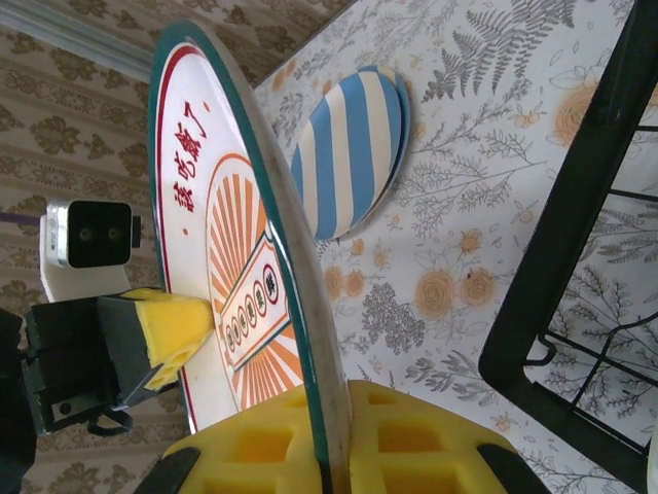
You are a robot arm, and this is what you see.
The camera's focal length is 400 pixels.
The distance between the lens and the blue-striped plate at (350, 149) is 0.466m.
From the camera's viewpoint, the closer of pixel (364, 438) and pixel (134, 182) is pixel (364, 438).
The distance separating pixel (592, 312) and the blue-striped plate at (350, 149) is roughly 0.303m.
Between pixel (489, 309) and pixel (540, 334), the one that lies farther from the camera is pixel (489, 309).
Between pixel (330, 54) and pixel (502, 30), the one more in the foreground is pixel (502, 30).
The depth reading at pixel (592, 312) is 0.246m.
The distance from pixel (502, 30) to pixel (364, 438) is 0.376m.
